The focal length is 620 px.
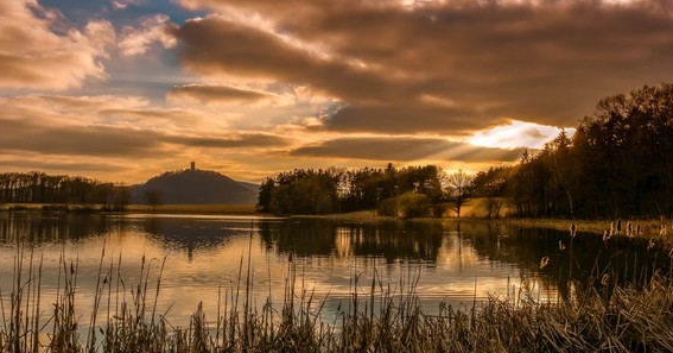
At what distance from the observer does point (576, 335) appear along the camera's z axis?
30.3 ft

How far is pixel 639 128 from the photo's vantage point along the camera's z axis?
6417 centimetres

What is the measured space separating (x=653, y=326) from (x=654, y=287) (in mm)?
2658

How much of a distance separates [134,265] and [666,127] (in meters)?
54.6

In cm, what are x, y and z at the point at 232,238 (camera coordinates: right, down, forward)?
(-1002, 592, 5933)

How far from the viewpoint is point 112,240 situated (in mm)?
53768

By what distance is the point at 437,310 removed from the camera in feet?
62.7

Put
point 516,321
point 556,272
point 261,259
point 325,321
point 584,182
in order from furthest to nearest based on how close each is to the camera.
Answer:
1. point 584,182
2. point 261,259
3. point 556,272
4. point 325,321
5. point 516,321

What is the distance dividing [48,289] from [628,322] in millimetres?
21325

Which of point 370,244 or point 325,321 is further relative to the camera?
point 370,244

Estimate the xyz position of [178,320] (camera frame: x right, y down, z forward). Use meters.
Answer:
(-4.48, 4.08, 17.60)

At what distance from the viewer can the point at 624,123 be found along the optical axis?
68.3m

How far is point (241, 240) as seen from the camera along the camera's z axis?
184 ft

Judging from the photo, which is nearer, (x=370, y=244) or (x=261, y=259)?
(x=261, y=259)

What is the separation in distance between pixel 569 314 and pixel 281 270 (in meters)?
22.6

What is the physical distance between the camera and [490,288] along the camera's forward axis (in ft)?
85.2

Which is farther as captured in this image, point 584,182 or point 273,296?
point 584,182

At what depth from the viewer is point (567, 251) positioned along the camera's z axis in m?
42.5

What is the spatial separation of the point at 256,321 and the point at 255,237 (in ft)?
174

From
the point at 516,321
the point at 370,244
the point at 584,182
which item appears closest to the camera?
the point at 516,321

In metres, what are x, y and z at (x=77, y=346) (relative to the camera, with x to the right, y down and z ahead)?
(-4.16, 2.73, 9.98)

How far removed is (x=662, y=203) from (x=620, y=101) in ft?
43.4

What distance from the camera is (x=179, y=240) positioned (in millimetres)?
54637
